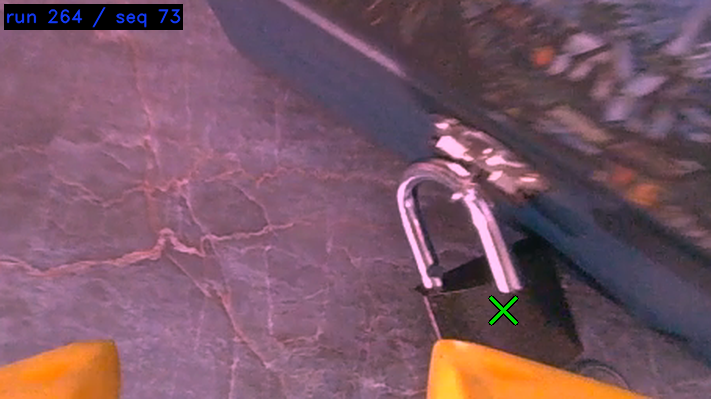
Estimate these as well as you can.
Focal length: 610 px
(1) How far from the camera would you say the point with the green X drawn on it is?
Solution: It's roughly 5 inches from the lens.
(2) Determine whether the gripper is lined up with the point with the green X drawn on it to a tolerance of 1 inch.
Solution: nope
